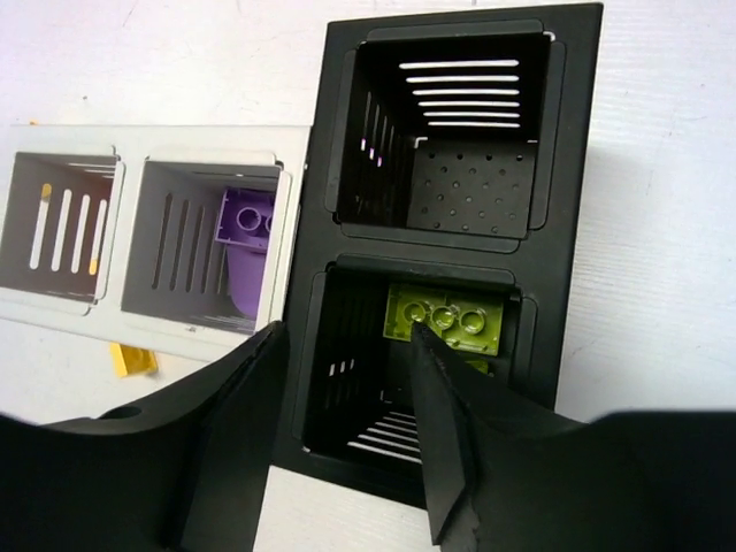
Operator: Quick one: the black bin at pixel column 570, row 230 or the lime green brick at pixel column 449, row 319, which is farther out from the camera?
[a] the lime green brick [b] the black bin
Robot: a
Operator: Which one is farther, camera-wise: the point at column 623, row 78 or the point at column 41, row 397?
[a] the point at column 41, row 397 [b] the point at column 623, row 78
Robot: a
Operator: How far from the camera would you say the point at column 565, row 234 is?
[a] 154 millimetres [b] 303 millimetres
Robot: a
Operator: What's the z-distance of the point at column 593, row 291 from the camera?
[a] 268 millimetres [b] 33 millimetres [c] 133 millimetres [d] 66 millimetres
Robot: a
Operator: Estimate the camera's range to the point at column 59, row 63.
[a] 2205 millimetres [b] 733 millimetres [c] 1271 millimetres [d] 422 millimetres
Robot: d
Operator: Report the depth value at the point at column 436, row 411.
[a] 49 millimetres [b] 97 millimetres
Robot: b
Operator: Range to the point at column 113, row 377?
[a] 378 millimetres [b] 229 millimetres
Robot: a
